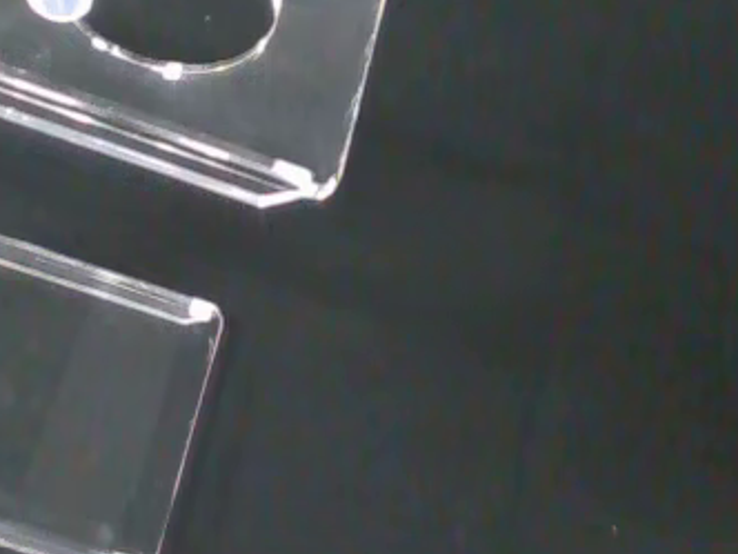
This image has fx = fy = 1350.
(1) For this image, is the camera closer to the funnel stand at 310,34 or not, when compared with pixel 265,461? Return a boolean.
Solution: true
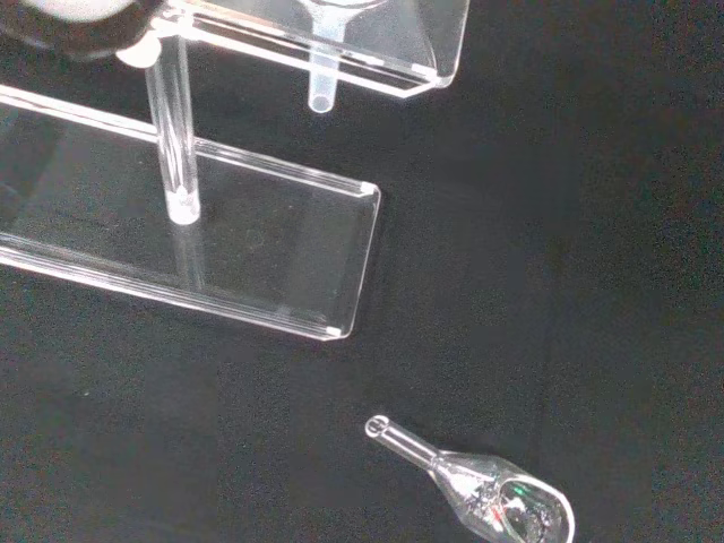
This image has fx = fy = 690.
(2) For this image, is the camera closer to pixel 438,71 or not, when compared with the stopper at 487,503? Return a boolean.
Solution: true
